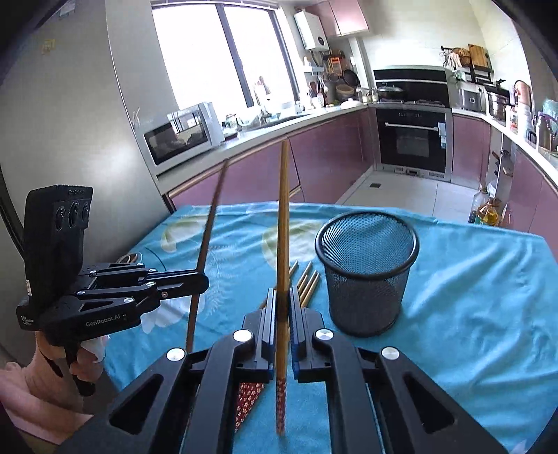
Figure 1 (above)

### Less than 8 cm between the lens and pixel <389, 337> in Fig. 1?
No.

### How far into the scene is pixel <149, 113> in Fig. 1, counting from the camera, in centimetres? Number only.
93.2

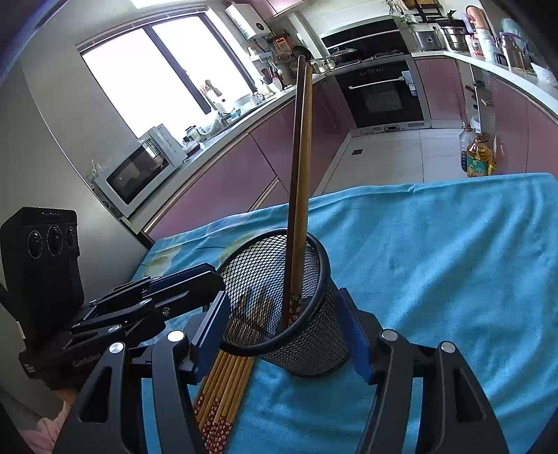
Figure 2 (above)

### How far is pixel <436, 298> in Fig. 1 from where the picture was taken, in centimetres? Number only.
19.4

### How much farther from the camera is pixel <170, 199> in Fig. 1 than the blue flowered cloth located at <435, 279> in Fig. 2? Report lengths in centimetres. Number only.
56.3

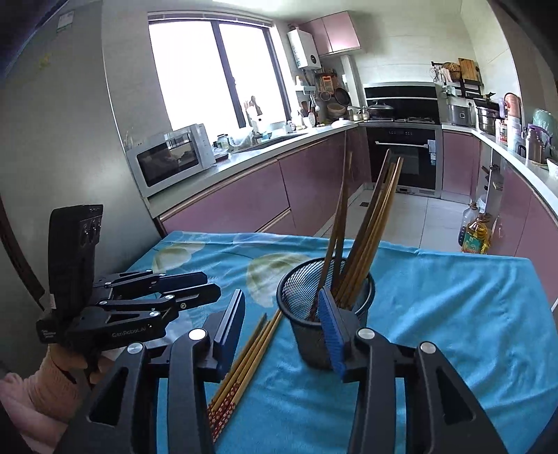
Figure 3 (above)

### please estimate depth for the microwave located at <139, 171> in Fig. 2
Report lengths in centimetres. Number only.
78.1

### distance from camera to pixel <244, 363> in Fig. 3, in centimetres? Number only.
23.1

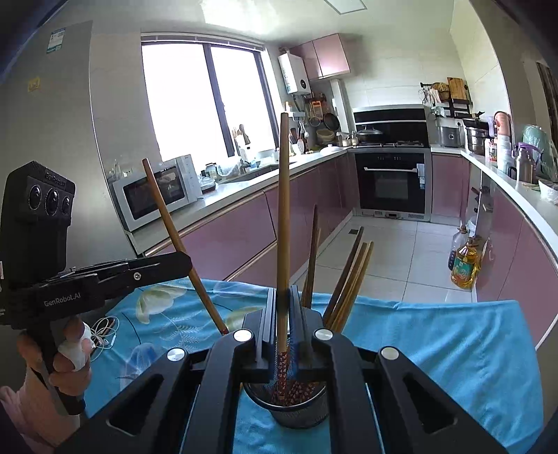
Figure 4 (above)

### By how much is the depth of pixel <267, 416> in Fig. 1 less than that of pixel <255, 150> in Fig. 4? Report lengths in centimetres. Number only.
164.6

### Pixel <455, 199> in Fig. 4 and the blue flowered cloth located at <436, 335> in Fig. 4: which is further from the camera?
pixel <455, 199> in Fig. 4

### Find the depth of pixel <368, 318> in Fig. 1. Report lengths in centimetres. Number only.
18.0

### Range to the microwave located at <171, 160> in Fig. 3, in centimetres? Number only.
86.4

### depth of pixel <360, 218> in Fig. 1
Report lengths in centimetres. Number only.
19.8

